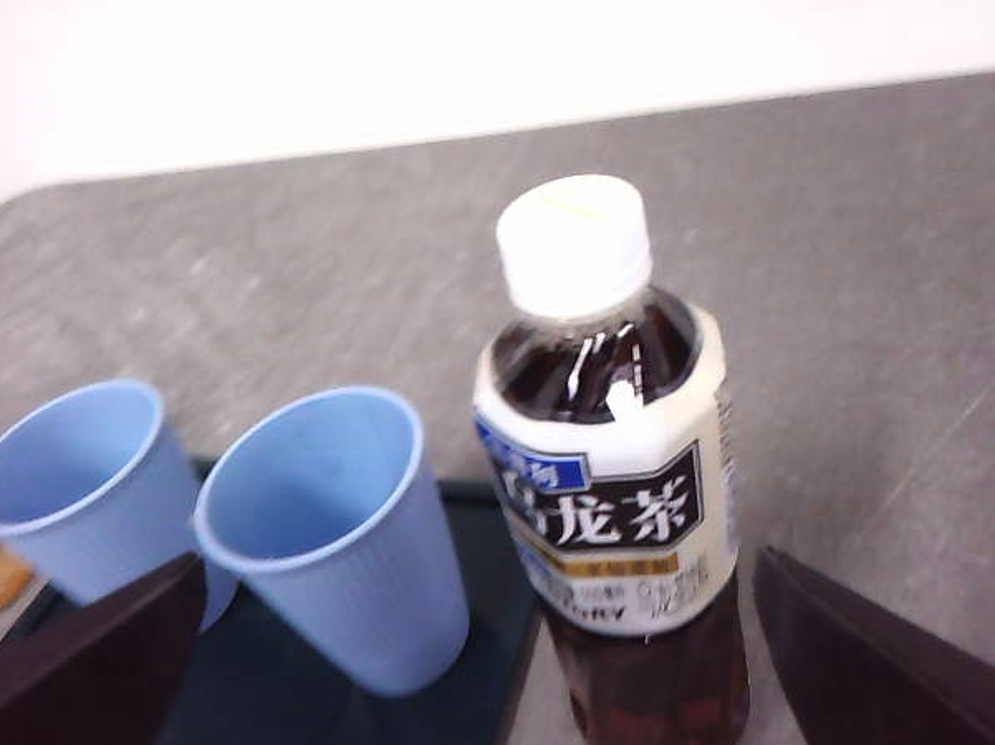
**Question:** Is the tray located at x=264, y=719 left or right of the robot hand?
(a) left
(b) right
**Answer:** (a)

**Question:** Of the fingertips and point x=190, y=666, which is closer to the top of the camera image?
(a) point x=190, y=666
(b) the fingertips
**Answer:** (b)

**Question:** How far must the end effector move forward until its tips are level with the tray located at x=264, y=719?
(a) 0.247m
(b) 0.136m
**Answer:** (b)

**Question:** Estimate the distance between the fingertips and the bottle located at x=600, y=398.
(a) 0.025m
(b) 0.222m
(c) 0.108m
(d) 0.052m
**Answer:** (d)

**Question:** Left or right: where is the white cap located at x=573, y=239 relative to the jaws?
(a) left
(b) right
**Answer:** (b)

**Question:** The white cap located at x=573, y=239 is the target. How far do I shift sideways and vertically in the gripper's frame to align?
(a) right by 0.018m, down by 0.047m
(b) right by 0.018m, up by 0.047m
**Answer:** (b)

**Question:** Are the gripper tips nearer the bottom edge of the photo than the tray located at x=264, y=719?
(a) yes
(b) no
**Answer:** (b)

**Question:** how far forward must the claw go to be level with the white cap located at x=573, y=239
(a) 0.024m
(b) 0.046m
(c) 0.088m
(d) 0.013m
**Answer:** (b)

